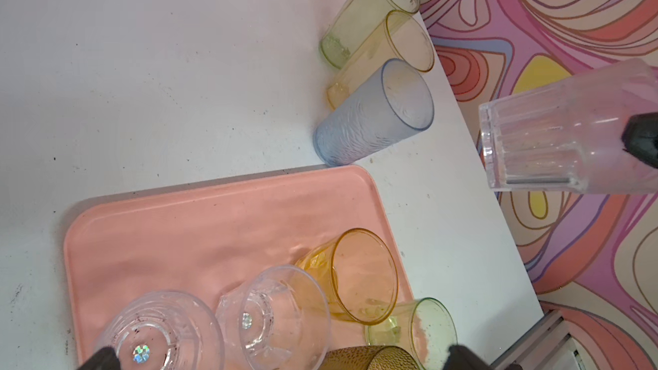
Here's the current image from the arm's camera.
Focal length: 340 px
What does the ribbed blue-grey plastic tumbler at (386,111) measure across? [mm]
The ribbed blue-grey plastic tumbler at (386,111): about 70 mm.
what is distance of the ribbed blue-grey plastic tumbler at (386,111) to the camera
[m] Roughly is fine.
The ribbed blue-grey plastic tumbler at (386,111) sits about 0.35 m away.
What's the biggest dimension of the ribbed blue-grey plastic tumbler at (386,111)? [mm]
Around 149 mm long.
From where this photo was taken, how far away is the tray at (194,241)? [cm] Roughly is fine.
Estimated at 34 cm.
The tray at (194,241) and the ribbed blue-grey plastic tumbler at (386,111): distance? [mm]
~233 mm
